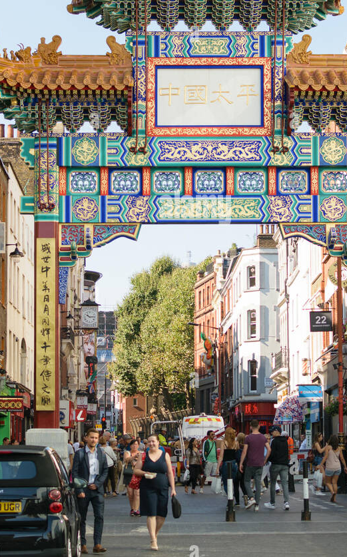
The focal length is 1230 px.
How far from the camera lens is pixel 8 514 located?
14.4m

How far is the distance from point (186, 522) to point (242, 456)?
2.95 metres

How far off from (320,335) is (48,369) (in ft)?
110

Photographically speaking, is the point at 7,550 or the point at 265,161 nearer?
the point at 7,550

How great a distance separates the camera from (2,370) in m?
48.5

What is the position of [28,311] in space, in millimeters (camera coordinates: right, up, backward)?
(-7107, -1593, -60623)

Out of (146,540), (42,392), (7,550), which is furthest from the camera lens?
(42,392)

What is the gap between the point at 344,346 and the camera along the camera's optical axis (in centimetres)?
4809

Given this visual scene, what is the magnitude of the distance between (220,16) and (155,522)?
11893 millimetres

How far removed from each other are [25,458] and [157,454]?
430 centimetres

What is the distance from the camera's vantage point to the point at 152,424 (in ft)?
239

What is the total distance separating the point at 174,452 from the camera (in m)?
63.2

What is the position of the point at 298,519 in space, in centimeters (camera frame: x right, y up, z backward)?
(247, -477, -2455)

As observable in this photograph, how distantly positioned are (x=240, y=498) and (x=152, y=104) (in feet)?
40.0

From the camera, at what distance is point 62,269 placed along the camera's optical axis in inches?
1006

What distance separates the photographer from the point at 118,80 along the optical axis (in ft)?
84.1

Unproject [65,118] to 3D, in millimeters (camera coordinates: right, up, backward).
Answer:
(-2277, 3372, -25980)

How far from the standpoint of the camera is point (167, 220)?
25.4 meters

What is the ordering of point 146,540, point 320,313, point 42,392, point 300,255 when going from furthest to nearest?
1. point 300,255
2. point 320,313
3. point 42,392
4. point 146,540

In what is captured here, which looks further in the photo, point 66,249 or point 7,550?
point 66,249

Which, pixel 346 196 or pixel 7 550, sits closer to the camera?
pixel 7 550

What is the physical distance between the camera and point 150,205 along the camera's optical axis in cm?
2549

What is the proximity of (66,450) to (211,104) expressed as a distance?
25.3ft
